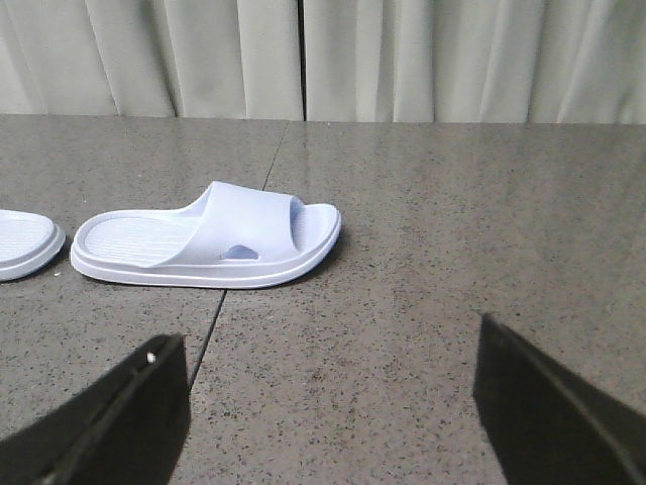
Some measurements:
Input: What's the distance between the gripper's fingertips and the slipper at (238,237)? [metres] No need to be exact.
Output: About 0.31 metres.
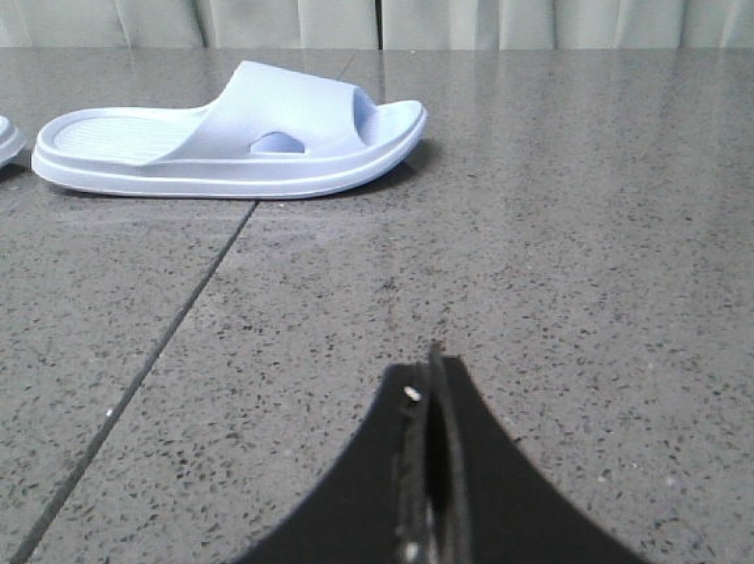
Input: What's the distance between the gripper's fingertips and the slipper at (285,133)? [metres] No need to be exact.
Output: About 0.28 metres.
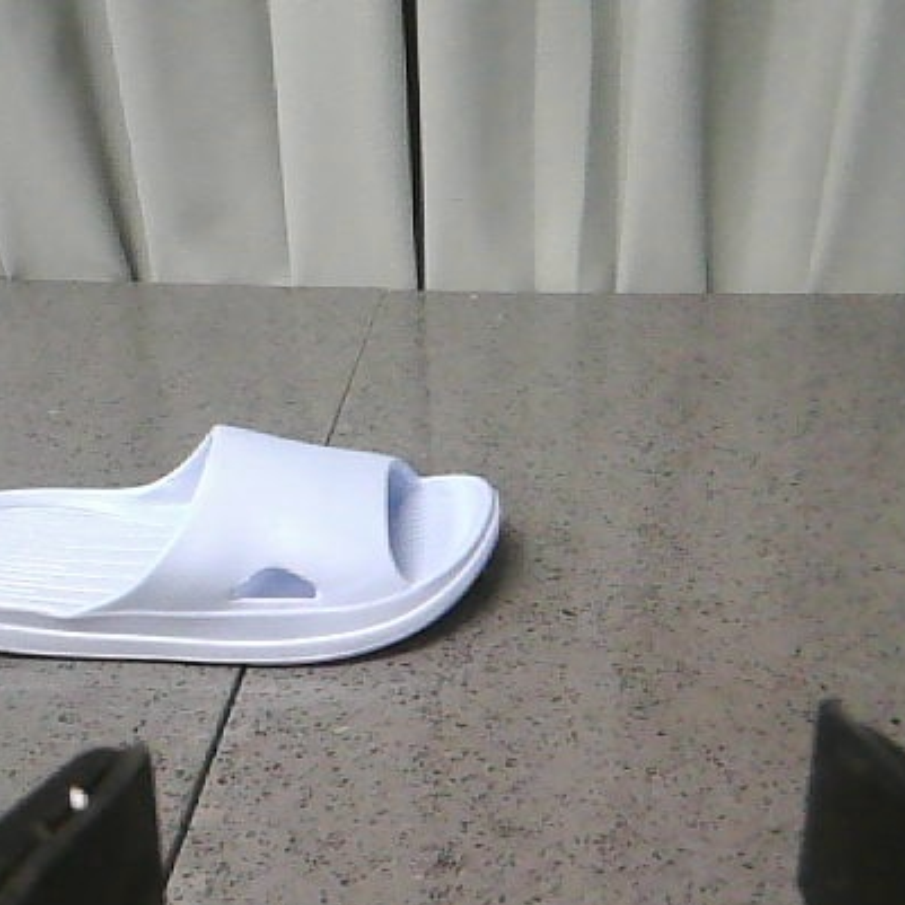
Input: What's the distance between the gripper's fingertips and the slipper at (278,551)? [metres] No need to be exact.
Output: About 0.31 metres.
